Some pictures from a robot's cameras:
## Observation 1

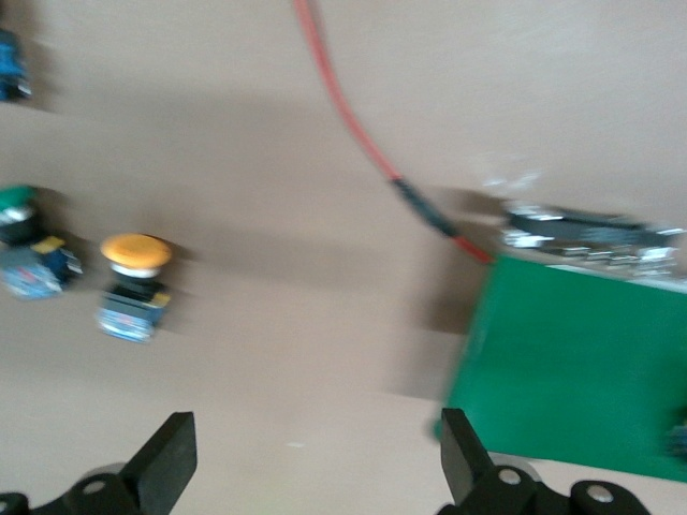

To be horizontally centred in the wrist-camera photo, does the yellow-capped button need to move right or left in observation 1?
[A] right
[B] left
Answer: A
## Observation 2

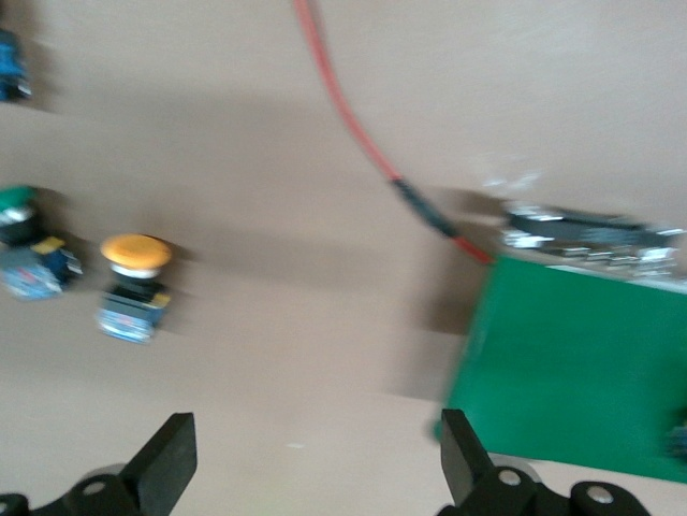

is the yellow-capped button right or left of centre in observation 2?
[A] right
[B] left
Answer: B
